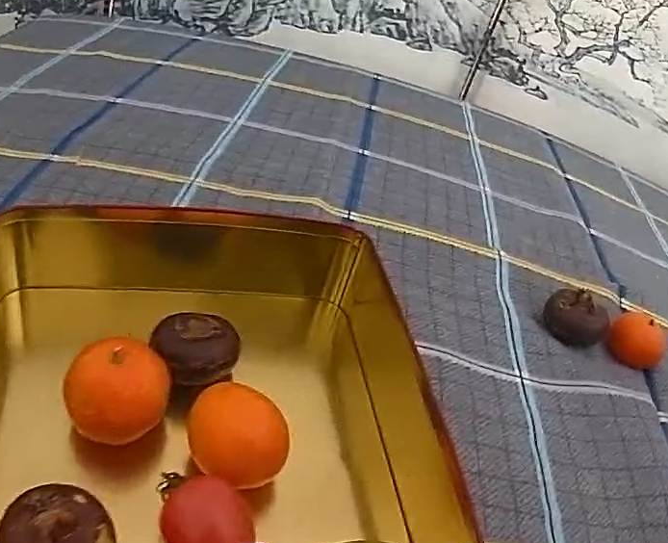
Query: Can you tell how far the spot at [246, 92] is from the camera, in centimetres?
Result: 52.1 centimetres
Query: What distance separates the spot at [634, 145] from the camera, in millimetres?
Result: 774 millimetres
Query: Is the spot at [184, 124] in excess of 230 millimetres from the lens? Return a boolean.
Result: true
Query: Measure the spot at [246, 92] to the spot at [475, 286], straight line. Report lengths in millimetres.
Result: 288 millimetres
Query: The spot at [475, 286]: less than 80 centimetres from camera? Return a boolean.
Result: true
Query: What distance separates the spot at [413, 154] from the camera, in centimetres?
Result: 49.6 centimetres
